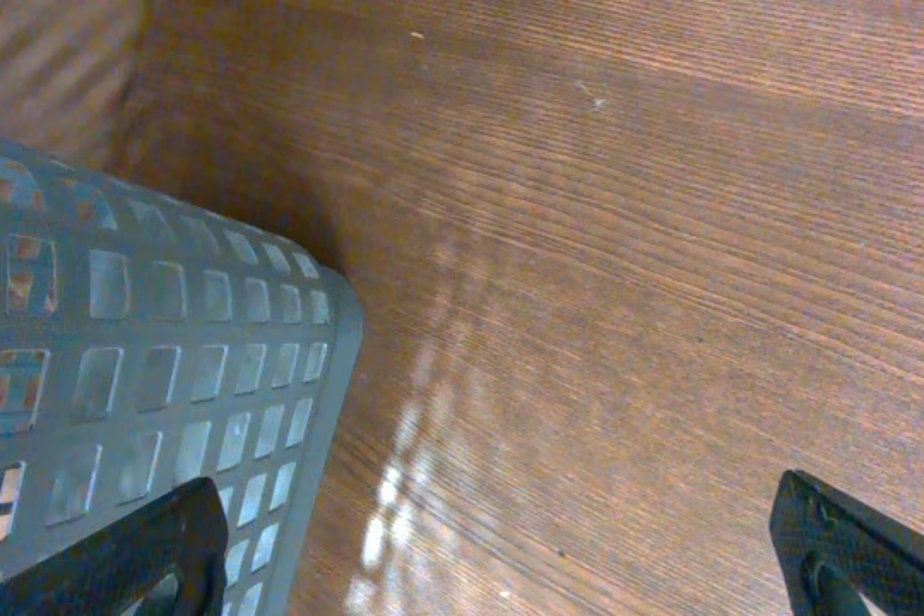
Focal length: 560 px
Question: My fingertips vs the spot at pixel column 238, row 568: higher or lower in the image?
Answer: higher

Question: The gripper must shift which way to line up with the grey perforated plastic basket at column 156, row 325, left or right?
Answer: left

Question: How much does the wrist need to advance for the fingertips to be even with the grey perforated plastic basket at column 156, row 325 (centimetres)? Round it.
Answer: 10

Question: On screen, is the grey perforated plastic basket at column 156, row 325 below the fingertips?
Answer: no

